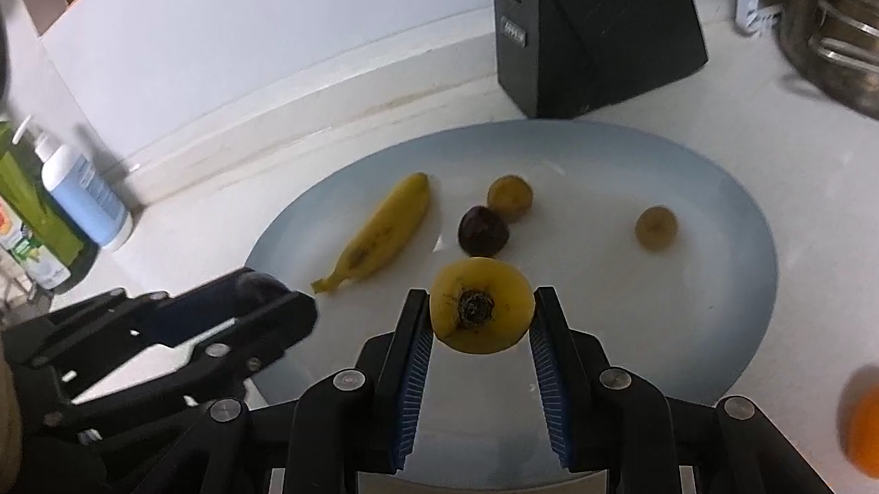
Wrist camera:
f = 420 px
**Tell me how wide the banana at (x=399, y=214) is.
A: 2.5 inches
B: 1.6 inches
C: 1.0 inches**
C

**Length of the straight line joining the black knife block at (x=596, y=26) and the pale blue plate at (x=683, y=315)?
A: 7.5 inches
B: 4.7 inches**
A

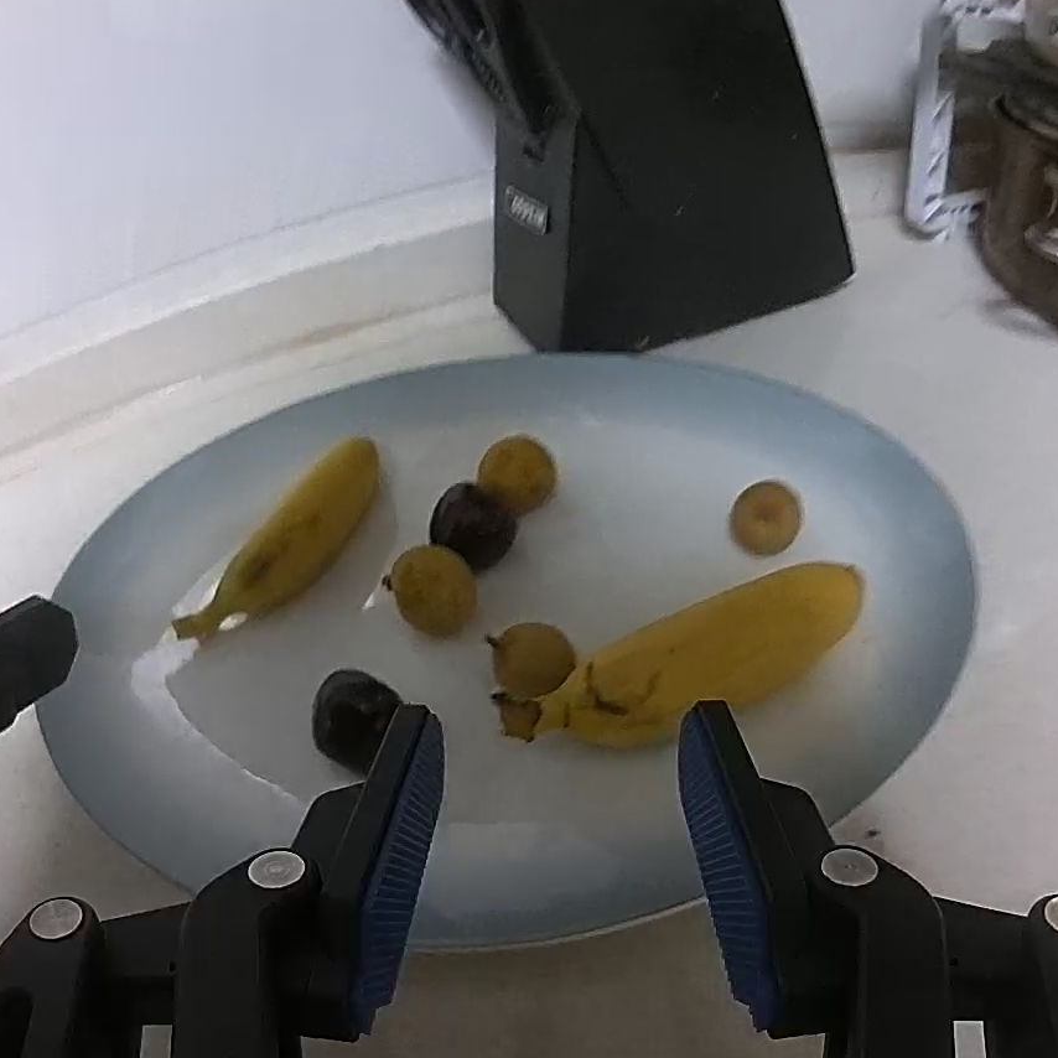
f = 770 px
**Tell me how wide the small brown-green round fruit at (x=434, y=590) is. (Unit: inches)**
1.0 inches.

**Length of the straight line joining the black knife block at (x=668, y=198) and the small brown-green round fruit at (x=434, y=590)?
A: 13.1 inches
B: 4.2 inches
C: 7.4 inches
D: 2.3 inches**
C

